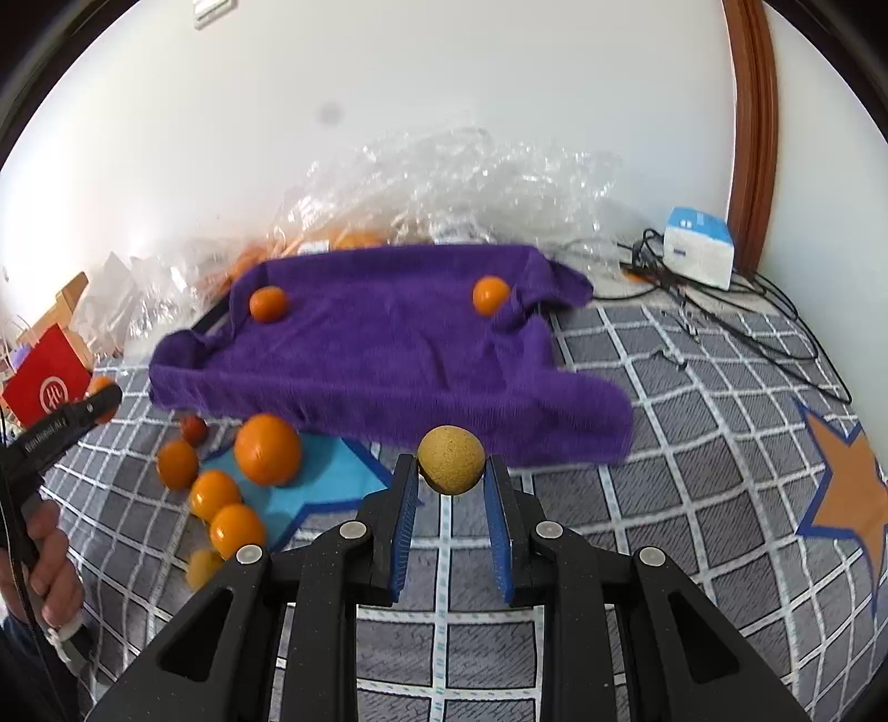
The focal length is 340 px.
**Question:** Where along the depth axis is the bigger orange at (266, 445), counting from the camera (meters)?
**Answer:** about 0.166 m

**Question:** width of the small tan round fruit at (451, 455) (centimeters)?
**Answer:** about 2.2 cm

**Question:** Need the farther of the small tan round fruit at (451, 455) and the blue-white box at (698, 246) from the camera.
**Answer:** the blue-white box

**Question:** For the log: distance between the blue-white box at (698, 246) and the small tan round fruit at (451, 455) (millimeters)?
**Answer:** about 368 mm

